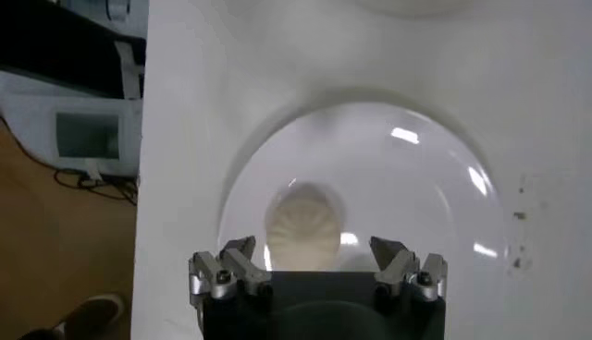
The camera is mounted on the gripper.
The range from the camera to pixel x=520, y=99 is 35 cm.
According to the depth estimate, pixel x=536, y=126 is 35 cm from the camera.
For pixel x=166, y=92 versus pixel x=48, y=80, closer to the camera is pixel x=166, y=92.
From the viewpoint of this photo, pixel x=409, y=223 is 35 cm away.
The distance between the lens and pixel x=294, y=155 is 33 cm.
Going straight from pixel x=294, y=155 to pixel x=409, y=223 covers 15 cm.
